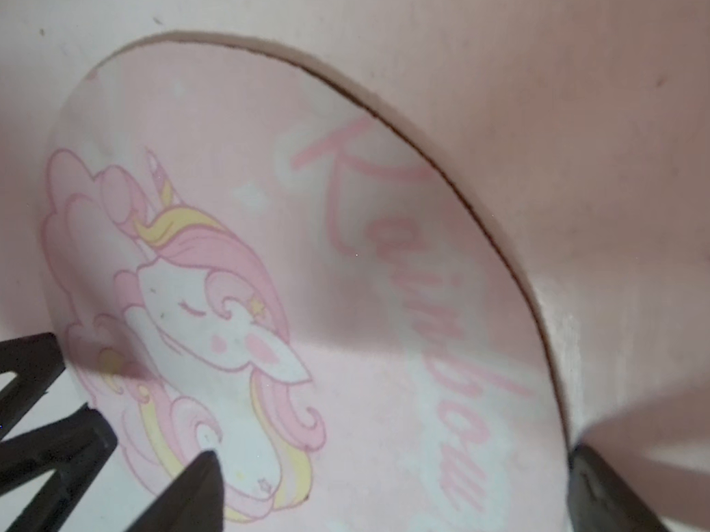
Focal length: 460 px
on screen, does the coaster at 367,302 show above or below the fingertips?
above

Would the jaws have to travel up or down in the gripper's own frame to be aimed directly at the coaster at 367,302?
up

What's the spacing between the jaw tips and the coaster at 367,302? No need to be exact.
approx. 3 cm

